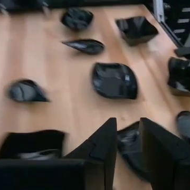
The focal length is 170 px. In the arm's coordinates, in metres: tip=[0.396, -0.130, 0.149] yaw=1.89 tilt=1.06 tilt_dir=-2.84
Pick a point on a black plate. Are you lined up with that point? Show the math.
Black plate: at (128, 145)
Spot straight below the gripper: (118, 187)
Gap right in the picture ≈ 0.015 m
Gap up in the picture ≈ 0.051 m
Picture right, in the arm's axes = (cos(yaw), sin(yaw)) = (cos(1.89), sin(1.89)) = (-0.314, 0.949)
Picture up, in the arm's axes = (-sin(yaw), cos(yaw)) = (-0.949, -0.314)
Move = gap right × picture right + gap up × picture up = 0.015 × (-0.314, 0.949) + 0.051 × (-0.949, -0.314) = (-0.053, -0.002) m
Goal = tip + move = (0.396, -0.130) + (-0.053, -0.002) = (0.343, -0.132) m
Length of the move = √((-0.053)² + (-0.002)²) = 0.053 m
Lined up (within 0.02 m)? 0.053 ≥ 0.02, so no
